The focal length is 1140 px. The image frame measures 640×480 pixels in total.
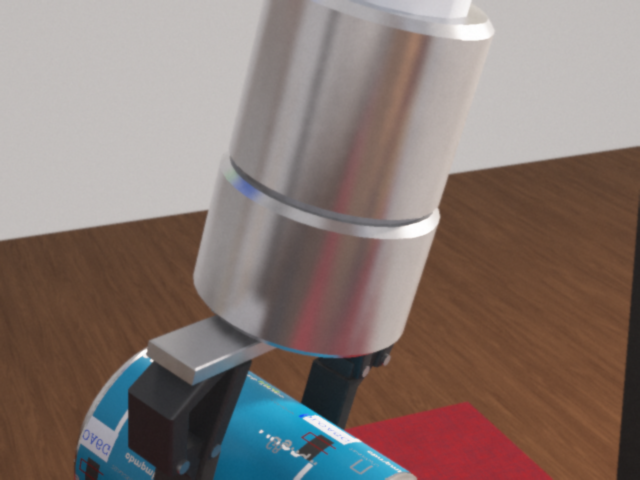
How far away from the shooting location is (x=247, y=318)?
352mm

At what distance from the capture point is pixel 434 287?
11.661 feet

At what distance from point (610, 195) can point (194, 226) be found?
157.7cm

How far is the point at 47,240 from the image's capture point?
13.198 ft

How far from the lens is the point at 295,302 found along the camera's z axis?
34.5 centimetres

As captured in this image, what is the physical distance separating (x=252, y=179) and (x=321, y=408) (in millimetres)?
126

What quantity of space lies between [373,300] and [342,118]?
0.198 feet

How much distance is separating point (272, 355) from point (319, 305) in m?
2.810

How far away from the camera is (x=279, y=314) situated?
0.348 meters

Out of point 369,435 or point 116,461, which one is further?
point 369,435

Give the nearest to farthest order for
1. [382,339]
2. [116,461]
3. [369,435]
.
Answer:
[382,339] → [116,461] → [369,435]

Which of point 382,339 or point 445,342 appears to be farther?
point 445,342

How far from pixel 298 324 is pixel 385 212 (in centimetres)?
4.4

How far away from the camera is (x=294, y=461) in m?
0.381

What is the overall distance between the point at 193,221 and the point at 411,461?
3.190 meters

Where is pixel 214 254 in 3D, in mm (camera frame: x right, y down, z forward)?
(-33, 5, 359)

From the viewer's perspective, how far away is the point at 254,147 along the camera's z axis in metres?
0.341

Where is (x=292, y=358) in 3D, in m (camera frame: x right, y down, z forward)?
(-0.075, 0.323, 3.117)

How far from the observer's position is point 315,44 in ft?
1.048

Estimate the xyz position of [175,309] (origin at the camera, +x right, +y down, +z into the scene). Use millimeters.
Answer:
(-435, 209, 3441)

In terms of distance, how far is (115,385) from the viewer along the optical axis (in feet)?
1.341

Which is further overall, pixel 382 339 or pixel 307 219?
pixel 382 339

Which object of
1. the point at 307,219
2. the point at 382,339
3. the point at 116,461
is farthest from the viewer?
the point at 116,461
